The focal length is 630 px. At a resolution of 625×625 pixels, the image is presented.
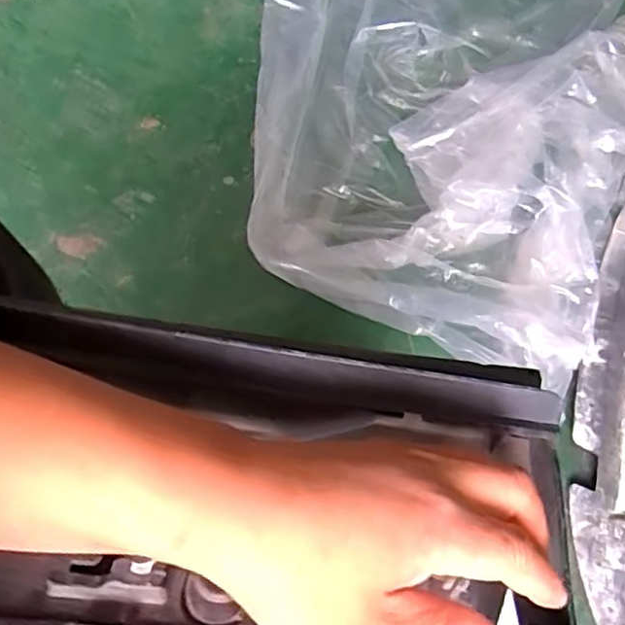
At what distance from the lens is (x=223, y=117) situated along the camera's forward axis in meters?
1.251

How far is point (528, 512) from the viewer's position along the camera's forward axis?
28.8 centimetres

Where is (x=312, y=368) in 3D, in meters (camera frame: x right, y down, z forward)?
(0.001, 0.029, 0.346)

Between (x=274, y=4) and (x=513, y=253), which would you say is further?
(x=274, y=4)

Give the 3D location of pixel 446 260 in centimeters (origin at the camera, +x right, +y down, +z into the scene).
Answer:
(19.9, -7.8, 91.3)

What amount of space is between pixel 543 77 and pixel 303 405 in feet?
3.260

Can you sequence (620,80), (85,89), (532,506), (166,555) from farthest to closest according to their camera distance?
(85,89) → (620,80) → (532,506) → (166,555)

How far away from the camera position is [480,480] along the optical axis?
28.1cm

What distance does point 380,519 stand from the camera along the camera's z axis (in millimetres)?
252

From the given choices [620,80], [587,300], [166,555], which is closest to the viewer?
[166,555]

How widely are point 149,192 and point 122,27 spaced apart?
49.0 cm

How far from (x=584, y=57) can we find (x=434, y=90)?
29.6cm

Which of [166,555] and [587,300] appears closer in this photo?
[166,555]

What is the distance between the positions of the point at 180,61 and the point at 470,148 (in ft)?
2.196

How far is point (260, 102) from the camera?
48.74 inches

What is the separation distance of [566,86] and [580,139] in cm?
10.2

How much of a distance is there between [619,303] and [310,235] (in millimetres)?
510

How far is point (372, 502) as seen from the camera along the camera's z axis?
0.256m

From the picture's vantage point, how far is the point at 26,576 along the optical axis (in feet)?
1.106

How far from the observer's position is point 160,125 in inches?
49.61

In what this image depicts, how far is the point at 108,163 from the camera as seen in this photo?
123.7cm

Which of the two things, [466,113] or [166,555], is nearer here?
[166,555]

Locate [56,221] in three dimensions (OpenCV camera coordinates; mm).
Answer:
(-442, -166, 1176)
